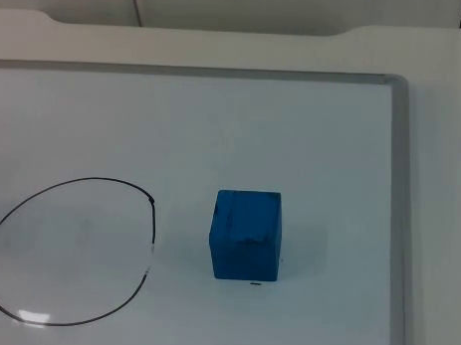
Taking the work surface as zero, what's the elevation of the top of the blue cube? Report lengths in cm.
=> 5.7 cm
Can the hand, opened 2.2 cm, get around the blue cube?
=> No
